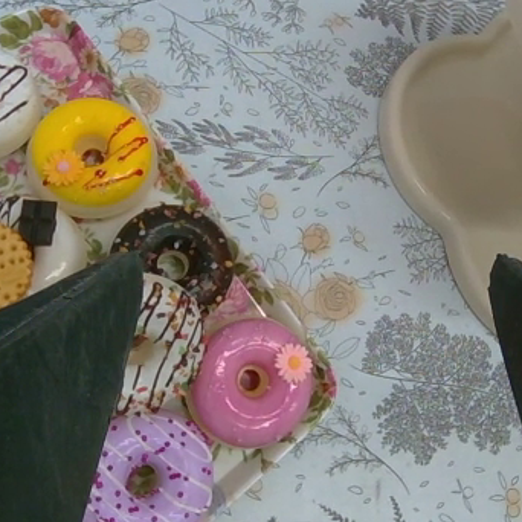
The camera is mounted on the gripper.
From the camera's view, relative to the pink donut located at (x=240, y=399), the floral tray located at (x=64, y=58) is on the left.
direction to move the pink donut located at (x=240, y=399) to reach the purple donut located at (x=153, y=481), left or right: left
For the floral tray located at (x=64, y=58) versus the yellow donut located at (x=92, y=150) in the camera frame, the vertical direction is up.
